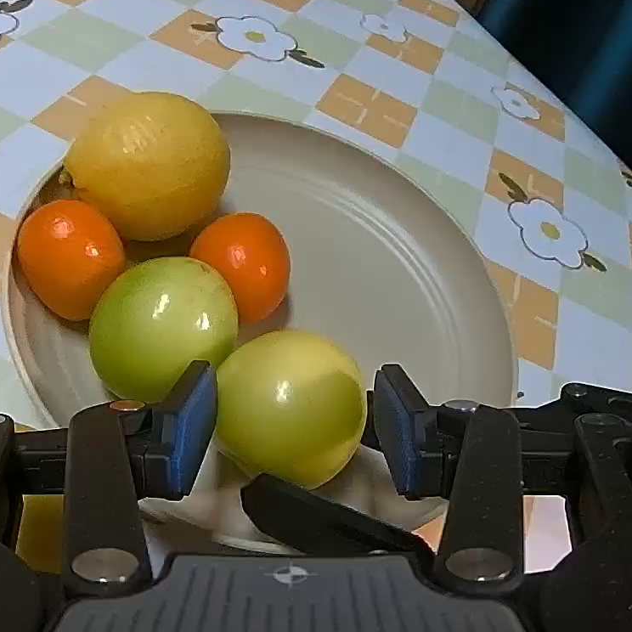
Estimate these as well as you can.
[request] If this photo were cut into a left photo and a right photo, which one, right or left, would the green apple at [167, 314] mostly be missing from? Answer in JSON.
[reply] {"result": "right"}
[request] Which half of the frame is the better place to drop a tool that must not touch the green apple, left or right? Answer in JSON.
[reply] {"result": "right"}
